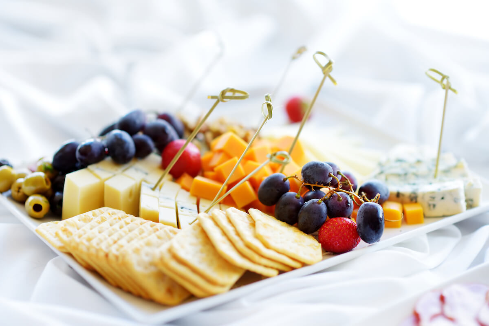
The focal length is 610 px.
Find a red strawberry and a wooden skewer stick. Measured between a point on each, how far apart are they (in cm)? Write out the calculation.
Red strawberry: pixel (338, 235), depth: about 39.7 cm
Wooden skewer stick: pixel (307, 113), depth: about 44.7 cm
Offset in the image plane: about 8.4 cm
Depth offset = 44.7 - 39.7 = 5.0 cm
Straight-line distance = sqrt(offset in the image plane^2 + depth offset^2) = sqrt(8.4^2 + 5.0^2) = 9.8 cm
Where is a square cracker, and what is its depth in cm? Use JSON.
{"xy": [229, 247], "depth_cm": 36.8}
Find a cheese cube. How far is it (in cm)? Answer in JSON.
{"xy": [81, 193], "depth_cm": 42.5}
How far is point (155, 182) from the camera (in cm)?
45.9
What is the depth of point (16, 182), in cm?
45.3
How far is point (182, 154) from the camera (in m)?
0.479
